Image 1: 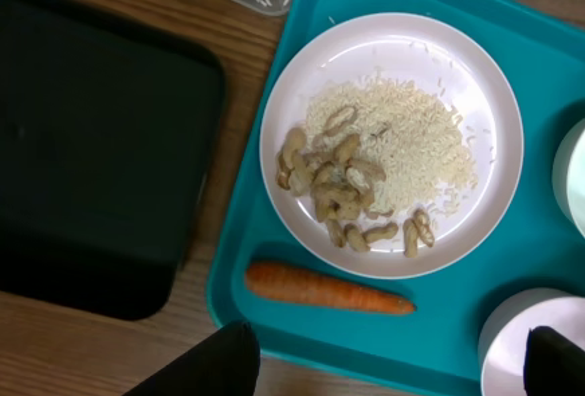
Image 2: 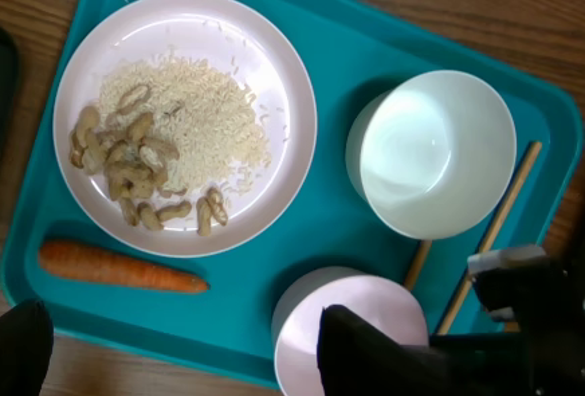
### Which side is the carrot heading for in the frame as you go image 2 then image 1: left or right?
right

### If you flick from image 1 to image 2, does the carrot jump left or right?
left

